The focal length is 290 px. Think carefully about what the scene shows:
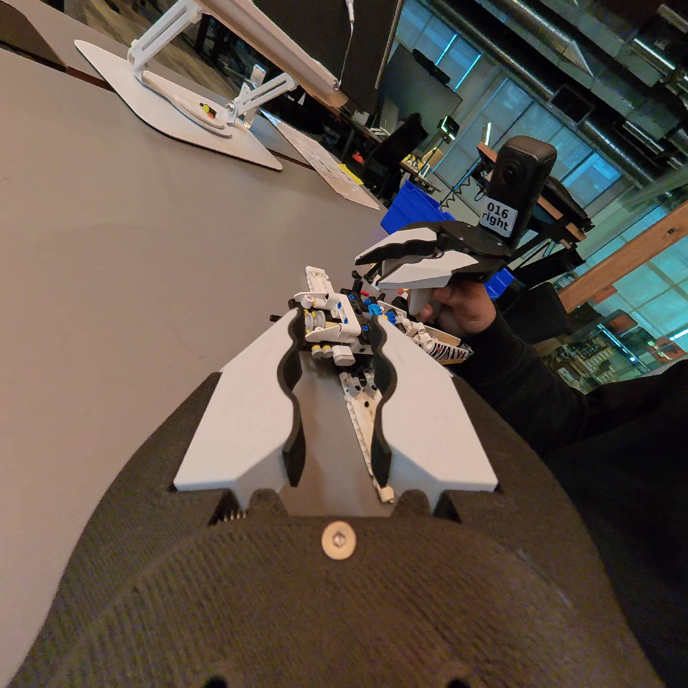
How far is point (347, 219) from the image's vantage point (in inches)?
21.37

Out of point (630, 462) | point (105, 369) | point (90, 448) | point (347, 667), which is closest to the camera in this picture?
point (347, 667)

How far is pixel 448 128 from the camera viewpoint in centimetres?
346.6

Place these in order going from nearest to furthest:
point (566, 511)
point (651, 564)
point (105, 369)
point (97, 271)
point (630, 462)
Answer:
point (566, 511), point (105, 369), point (97, 271), point (651, 564), point (630, 462)

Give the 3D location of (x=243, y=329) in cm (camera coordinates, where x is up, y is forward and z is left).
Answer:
(1.1, 21.0, 7.3)

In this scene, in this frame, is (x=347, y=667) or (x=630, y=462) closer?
(x=347, y=667)

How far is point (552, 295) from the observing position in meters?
2.382

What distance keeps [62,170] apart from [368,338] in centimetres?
24.2

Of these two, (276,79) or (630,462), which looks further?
(276,79)

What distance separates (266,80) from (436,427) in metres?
3.395

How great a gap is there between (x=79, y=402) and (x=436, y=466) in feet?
0.486

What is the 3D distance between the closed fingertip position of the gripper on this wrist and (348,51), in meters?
0.449

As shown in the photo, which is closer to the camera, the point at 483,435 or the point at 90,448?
the point at 483,435

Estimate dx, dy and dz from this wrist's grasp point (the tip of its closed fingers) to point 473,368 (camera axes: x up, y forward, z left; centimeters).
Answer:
(-4.4, 20.6, -16.0)

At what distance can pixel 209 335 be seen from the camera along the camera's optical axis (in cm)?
18.8

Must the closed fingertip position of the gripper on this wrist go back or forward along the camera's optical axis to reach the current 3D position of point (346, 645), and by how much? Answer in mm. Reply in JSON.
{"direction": "back", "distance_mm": 113}

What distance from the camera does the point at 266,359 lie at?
100mm

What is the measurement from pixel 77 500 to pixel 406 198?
667 millimetres

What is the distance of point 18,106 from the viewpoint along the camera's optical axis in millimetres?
213

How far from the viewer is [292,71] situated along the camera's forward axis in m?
0.352

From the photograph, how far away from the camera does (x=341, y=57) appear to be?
394 millimetres

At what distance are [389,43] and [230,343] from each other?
0.569 m

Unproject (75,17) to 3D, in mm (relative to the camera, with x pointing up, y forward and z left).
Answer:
(1499, 1323, 1233)

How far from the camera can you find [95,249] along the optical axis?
0.580 feet

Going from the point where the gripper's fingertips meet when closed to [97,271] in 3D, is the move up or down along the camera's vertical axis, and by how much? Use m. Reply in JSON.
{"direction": "up", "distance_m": 0.028}

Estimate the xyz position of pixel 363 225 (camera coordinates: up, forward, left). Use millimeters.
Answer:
(239, 583, -40)

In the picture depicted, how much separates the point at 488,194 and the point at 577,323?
6.040 meters
